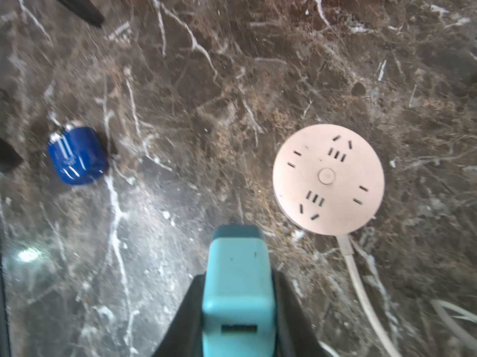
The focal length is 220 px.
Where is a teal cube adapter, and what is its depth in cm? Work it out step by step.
Location: (238, 311)
Edges: (203, 290), (274, 290)
Size in pixels = 274 - 203 = 71 px
Real size ≈ 2.4 cm
Depth = focal length * real size / size in pixels = 220 * 2.4 / 71 = 7.4 cm
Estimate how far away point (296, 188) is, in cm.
20.8
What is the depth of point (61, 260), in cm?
26.1
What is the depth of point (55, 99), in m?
0.320
